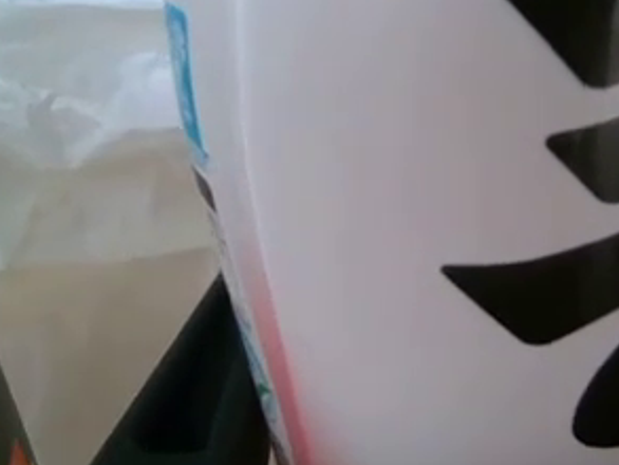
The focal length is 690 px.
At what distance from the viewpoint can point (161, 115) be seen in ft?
0.604

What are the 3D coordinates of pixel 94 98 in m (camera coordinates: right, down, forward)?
(-0.051, -0.032, 0.181)

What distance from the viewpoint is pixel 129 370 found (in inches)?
8.31

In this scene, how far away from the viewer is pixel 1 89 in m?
0.181

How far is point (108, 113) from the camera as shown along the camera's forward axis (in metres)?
0.183

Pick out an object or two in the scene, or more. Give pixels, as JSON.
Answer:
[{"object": "drink bottle", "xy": [544, 210]}]

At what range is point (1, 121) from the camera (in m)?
0.184

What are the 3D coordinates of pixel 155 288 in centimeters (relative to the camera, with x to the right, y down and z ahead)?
(-4.4, 1.7, 21.5)

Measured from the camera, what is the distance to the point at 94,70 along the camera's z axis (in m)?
0.177

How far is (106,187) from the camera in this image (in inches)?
7.72

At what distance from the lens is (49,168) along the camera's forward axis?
0.191 meters
